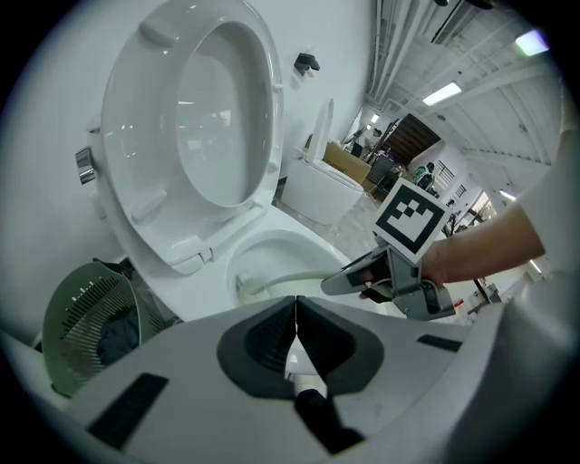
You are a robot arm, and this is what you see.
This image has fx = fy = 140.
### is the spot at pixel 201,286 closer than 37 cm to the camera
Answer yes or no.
yes

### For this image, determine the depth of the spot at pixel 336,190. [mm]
1033 mm

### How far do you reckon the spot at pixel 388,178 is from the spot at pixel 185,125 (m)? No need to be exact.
4.34 m

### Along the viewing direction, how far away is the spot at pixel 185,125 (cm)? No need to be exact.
13 cm

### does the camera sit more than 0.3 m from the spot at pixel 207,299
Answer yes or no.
no

